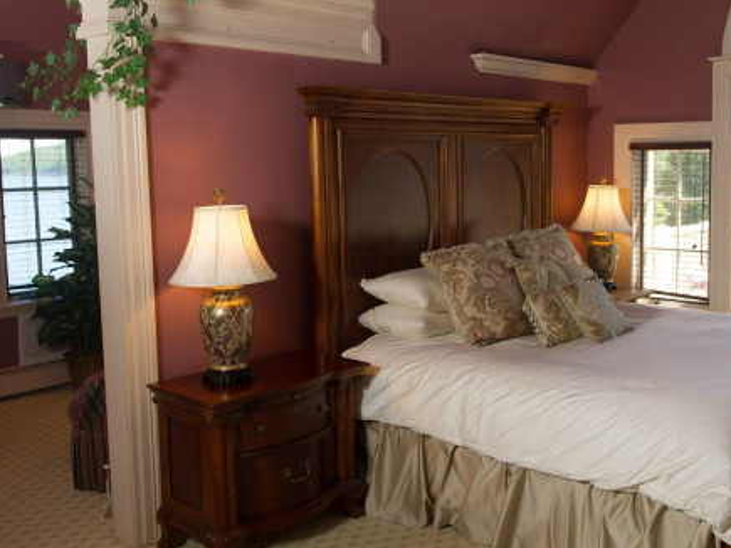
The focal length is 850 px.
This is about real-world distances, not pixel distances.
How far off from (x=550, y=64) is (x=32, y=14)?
3.22m

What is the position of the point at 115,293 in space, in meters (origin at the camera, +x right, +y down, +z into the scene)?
(-0.93, 0.07, 3.30)

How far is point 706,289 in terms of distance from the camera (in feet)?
16.6

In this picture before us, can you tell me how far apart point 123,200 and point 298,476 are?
122cm

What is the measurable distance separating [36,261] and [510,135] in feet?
10.5

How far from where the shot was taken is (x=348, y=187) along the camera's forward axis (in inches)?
151

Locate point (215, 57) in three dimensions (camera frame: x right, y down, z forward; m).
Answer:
(-0.59, -0.86, 3.43)

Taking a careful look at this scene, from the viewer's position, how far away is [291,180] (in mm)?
3755

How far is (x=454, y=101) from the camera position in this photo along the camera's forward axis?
13.9 ft

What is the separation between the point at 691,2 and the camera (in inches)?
192

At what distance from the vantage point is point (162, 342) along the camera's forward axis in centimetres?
341

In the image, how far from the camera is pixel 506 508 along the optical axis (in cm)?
306

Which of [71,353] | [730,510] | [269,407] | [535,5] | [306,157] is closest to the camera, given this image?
[730,510]

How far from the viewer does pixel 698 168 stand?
4998mm

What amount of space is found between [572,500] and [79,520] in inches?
82.0

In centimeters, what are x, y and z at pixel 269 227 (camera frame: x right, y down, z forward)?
(-40, -20, 370)

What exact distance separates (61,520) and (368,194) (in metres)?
1.90

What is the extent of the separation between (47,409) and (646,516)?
3.84m

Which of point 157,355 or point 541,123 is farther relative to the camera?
point 541,123

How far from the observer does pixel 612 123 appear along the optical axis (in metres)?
5.37

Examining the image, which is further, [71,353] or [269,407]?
[71,353]

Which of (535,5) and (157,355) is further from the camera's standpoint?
(535,5)

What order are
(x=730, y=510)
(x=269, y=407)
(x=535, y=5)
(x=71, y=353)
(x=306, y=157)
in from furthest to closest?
(x=71, y=353), (x=535, y=5), (x=306, y=157), (x=269, y=407), (x=730, y=510)
